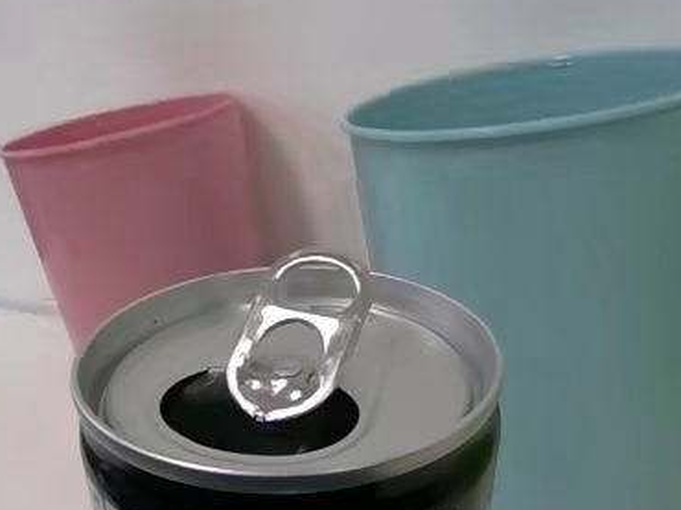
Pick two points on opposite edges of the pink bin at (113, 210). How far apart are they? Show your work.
True size ~ 14.7 cm
Edges: (37, 247), (246, 166)
Size in pixels = sqrt((246 - 37)**2 + (247 - 166)**2) = 224 px
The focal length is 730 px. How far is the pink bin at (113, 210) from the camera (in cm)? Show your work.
Depth = focal length * true size / size in pixels = 730 * 14.7 / 224 = 47.9 cm
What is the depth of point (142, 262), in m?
0.453
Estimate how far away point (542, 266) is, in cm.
26.8
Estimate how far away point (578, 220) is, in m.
0.257
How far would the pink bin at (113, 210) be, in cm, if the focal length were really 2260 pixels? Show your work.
Depth = focal length * true size / size in pixels = 2260 * 14.7 / 224 = 148.3 cm
